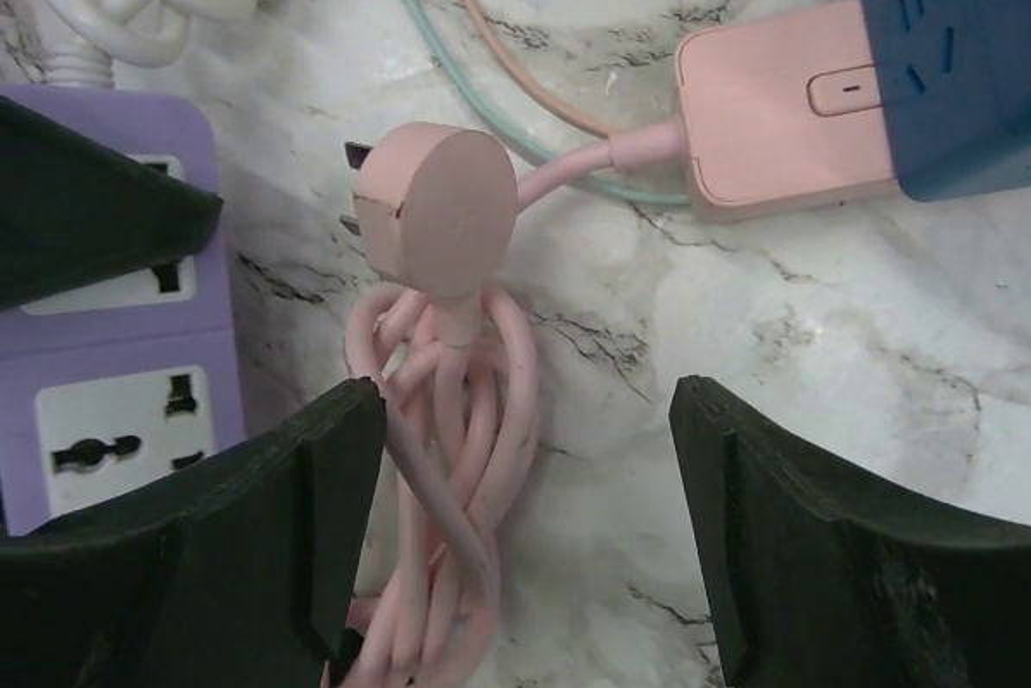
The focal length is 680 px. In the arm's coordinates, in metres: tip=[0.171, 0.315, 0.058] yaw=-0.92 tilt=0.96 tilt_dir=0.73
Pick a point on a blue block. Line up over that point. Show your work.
Blue block: pixel (985, 21)
Where the gripper would land: (545, 391)
Error right in the image: about 0.085 m
Error up in the image: about 0.065 m
Image right, in the arm's axes = (cos(yaw), sin(yaw)) = (cos(-0.92), sin(-0.92)) = (0.606, -0.796)
Image up, in the arm's axes = (-sin(yaw), cos(yaw)) = (0.796, 0.606)
Move = error right * image right + error up * image up = 0.085 * (0.606, -0.796) + 0.065 * (0.796, 0.606) = (0.103, -0.028) m
Goal = tip + move = (0.171, 0.315) + (0.103, -0.028) = (0.274, 0.287) m
Distance to move = sqrt(0.103^2 + (-0.028)^2) = 0.107 m
Lined up before the move (within 0.02 m)? 0.107 >= 0.02, so no
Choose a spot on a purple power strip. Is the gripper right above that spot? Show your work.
Purple power strip: pixel (132, 372)
Where the gripper would land: (545, 391)
Error right in the image: about -0.089 m
Error up in the image: about 0.006 m
Image right, in the arm's axes = (cos(yaw), sin(yaw)) = (cos(-0.92), sin(-0.92)) = (0.606, -0.796)
Image up, in the arm's axes = (-sin(yaw), cos(yaw)) = (0.796, 0.606)
Move = error right * image right + error up * image up = -0.089 * (0.606, -0.796) + 0.006 * (0.796, 0.606) = (-0.049, 0.074) m
Goal = tip + move = (0.171, 0.315) + (-0.049, 0.074) = (0.122, 0.389) m
Distance to move = sqrt((-0.049)^2 + 0.074^2) = 0.089 m
Lined up (within 0.02 m)? 0.089 >= 0.02, so no
